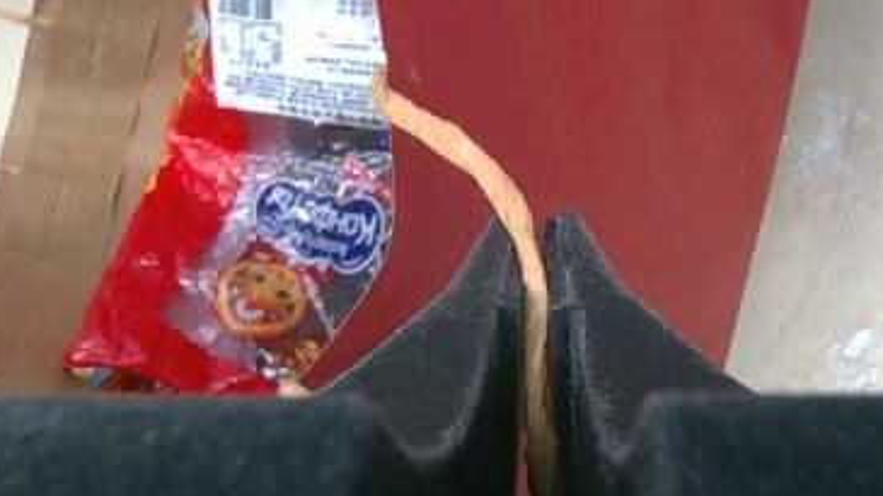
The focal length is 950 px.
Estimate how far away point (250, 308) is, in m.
0.401
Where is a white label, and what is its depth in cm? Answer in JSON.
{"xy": [293, 49], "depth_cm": 38.8}
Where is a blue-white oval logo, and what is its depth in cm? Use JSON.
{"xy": [342, 235], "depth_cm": 40.6}
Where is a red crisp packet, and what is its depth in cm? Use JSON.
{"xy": [262, 226], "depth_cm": 41.9}
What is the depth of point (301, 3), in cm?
38.0
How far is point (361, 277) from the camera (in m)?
0.400
